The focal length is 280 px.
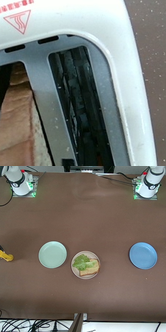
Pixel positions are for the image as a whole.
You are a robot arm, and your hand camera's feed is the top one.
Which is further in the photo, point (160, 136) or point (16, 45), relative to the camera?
point (160, 136)

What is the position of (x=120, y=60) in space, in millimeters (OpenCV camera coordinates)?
(23, -14, 175)

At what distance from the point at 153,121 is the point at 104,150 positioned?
0.604 feet

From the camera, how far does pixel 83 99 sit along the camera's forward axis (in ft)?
0.638

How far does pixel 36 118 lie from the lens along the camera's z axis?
0.168 meters

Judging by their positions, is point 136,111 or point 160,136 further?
point 160,136

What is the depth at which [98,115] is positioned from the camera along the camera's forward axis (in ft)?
0.635

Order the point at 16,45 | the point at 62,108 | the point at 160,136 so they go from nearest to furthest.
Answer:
the point at 16,45 < the point at 62,108 < the point at 160,136

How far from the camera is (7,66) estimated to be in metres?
0.192

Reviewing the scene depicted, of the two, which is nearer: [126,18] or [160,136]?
[126,18]

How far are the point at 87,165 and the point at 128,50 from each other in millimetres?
90

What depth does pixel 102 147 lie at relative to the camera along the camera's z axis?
0.667ft

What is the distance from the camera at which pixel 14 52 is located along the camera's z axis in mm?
173

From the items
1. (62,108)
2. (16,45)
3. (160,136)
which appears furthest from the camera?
(160,136)

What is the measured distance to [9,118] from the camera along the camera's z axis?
156 mm

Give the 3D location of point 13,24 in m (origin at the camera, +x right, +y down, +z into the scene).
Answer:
(-0.042, -0.035, 0.162)

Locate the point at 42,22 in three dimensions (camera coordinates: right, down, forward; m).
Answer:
(-0.025, -0.036, 0.163)

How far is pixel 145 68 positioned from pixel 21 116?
224mm

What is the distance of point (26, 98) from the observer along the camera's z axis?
172 millimetres

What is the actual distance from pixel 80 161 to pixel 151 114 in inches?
7.32

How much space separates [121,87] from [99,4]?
2.09 inches

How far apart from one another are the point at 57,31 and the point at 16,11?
27 millimetres

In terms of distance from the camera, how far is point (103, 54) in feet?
0.571
